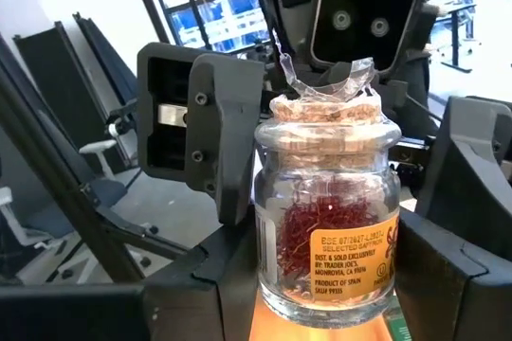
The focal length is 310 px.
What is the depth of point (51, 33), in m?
3.27
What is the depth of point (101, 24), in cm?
357.2
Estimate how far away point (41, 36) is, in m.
3.23
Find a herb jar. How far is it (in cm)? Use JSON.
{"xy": [328, 185], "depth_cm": 6.8}
